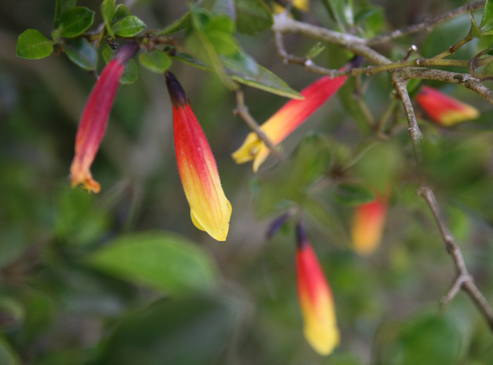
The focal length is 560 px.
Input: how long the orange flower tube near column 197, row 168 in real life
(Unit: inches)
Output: 0.8 in
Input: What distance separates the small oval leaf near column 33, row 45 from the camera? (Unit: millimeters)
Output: 67 mm
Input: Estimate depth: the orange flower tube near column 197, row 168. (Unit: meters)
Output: 0.068 m
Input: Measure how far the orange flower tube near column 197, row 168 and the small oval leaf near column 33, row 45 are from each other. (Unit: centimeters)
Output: 2.5 cm
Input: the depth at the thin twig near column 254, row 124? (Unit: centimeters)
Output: 7.7 cm
